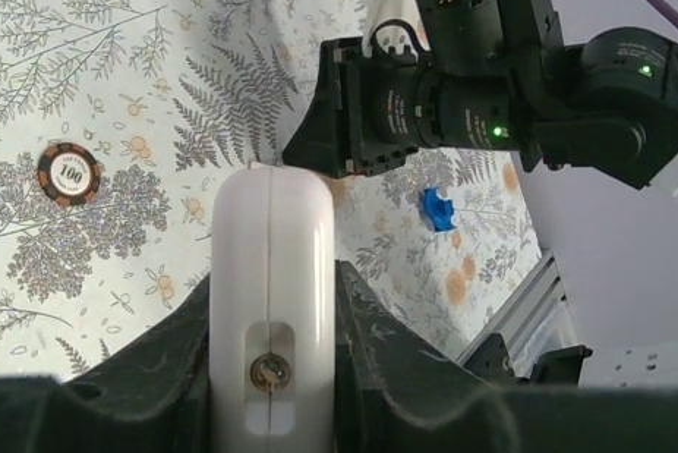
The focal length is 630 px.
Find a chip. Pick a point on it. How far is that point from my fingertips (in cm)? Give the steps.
Where the fingertips would meet: at (289, 274), depth ≈ 14.9 cm
Chip: at (69, 169), depth ≈ 39.0 cm
Forward = object depth - fingertip depth = 39.0 - 14.9 = 24.1 cm
Right of the fingertips ≈ -14.0 cm
Down from the fingertips ≈ -3.4 cm
Total distance = √(forward² + right² + down²) = √(24.1² + (-14.0)² + (-3.4)²) = 28.1 cm
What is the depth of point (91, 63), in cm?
41.7
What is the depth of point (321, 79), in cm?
46.5
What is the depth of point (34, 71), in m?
0.388
